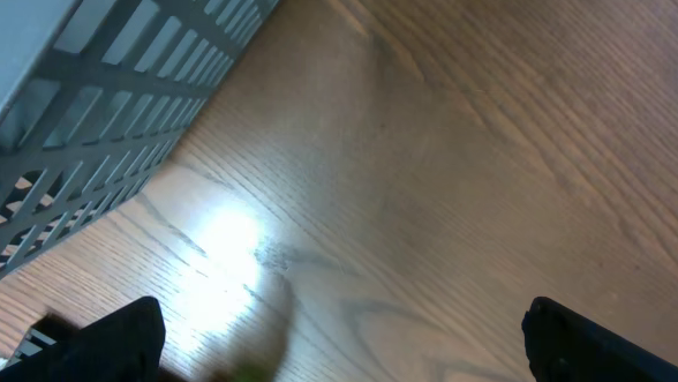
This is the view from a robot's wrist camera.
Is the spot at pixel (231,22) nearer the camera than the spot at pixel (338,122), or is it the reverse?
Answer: The spot at pixel (231,22)
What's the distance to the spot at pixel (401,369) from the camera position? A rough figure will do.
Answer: 38 centimetres
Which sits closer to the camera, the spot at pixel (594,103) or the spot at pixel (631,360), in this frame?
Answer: The spot at pixel (631,360)
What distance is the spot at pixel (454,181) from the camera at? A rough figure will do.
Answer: 35 centimetres
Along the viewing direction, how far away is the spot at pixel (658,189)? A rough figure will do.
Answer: 36 centimetres
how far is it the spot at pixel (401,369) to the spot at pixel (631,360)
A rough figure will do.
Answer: 36 centimetres
